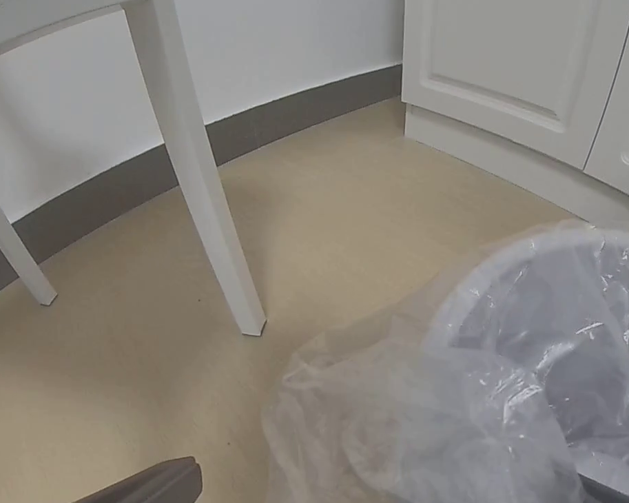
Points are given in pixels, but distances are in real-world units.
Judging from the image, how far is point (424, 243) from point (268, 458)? Around 36.5 cm
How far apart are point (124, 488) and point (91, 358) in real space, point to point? Around 43.9 cm
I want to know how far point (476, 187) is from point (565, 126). Around 19.5 cm
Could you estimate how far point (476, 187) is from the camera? Around 62.2 cm
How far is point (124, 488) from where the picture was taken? Around 6.7 cm
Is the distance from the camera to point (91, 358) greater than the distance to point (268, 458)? Yes
